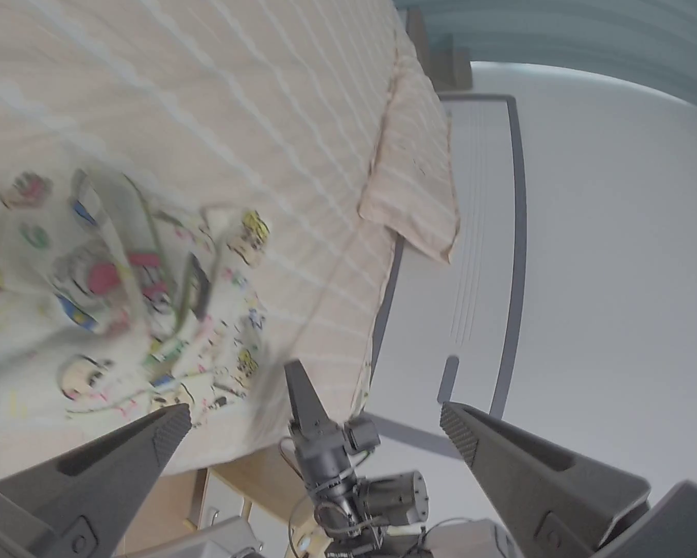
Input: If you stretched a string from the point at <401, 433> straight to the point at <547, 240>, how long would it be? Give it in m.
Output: 0.800 m
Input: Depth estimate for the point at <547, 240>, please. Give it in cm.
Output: 81.4 cm
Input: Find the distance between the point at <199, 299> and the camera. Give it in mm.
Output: 177 mm
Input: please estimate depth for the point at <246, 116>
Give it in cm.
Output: 27.9 cm
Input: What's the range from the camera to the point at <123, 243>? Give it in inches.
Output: 4.8 in
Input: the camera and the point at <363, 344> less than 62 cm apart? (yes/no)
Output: no
